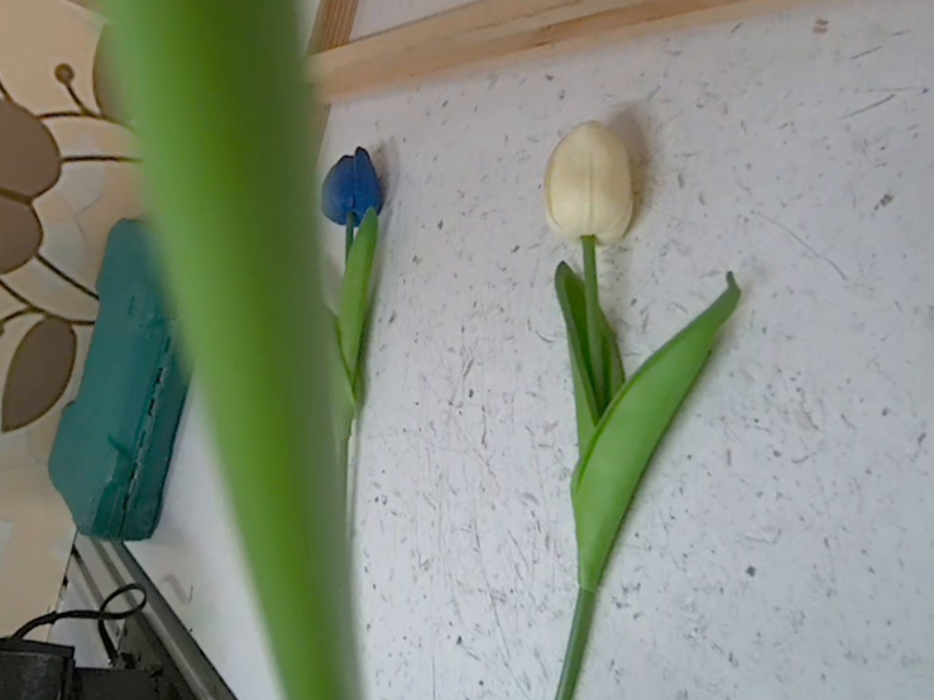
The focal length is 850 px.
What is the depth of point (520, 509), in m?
0.353
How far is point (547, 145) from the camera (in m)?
0.387
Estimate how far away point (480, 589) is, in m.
0.363
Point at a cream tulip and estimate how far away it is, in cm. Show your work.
Position in the image: (592, 206)
Opposite edges: (589, 123), (589, 236)
Size in the image = 236 - 123 = 113 px
Real size ≈ 4.1 cm
Distance = focal length × real size / size in the image = 850 × 4.1 / 113 = 30.8 cm
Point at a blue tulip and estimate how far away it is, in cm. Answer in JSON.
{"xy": [355, 190], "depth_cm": 49.1}
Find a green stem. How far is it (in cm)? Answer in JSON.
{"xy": [583, 617], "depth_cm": 31.1}
